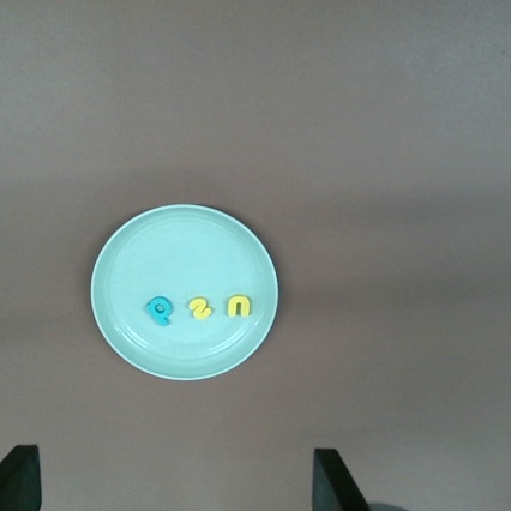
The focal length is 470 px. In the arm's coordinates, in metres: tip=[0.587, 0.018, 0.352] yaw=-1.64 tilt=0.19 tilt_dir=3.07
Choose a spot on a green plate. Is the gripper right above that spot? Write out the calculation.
Green plate: pixel (186, 246)
Spot straight below the gripper: (197, 248)
Gap right in the image ≈ -0.012 m
Gap up in the image ≈ 0.002 m
Image right, in the arm's axes = (cos(yaw), sin(yaw)) = (cos(-1.64), sin(-1.64)) = (-0.069, -0.998)
Image up, in the arm's axes = (-sin(yaw), cos(yaw)) = (0.998, -0.069)
Move = gap right × image right + gap up × image up = -0.012 × (-0.069, -0.998) + 0.002 × (0.998, -0.069) = (0.003, 0.012) m
New position = tip + move = (0.587, 0.018) + (0.003, 0.012) = (0.590, 0.030) m
Length of the move = √(0.003² + 0.012²) = 0.012 m
Lined up (within 0.02 m)? 0.012 < 0.02, so yes
